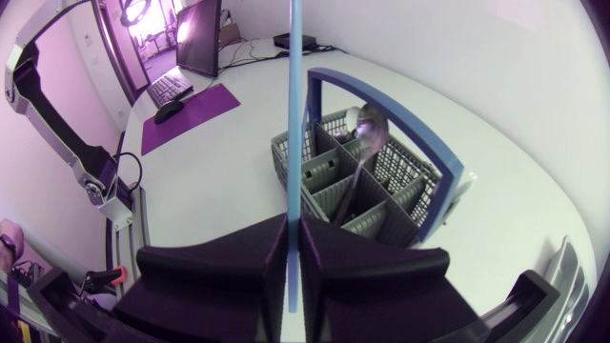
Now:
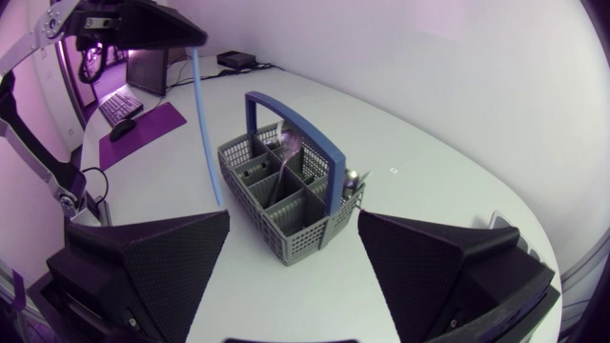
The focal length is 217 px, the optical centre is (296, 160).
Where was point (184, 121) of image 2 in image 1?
[237, 103]
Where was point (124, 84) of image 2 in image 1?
[174, 66]
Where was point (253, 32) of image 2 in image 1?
[312, 13]
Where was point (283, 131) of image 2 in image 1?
[360, 122]
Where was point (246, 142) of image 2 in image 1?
[307, 133]
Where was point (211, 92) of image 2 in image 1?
[267, 75]
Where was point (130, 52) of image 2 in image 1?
[179, 35]
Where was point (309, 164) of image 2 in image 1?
[387, 164]
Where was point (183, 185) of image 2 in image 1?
[231, 177]
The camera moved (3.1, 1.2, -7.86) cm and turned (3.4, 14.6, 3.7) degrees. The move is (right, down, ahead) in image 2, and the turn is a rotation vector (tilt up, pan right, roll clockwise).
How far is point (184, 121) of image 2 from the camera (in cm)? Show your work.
In image 1: (237, 103)
Lens distortion: too large to triangulate
Estimated depth ≈ 65.6 cm
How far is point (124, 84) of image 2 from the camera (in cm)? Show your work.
In image 1: (174, 66)
Lens distortion: too large to triangulate
Estimated depth ≈ 102.3 cm
